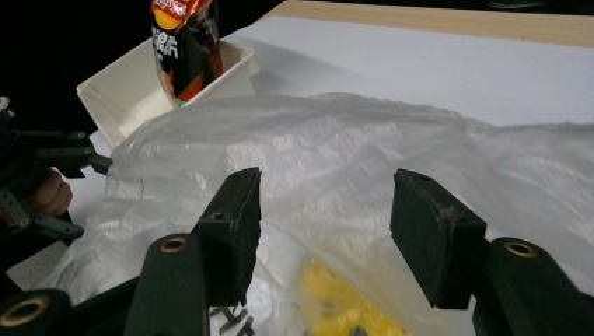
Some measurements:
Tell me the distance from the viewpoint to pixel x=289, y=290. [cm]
25.2 cm.
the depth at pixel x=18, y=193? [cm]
29.0 cm.
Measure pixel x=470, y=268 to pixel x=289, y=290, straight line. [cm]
20.4 cm.
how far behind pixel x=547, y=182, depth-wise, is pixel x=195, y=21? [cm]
10.1 cm.
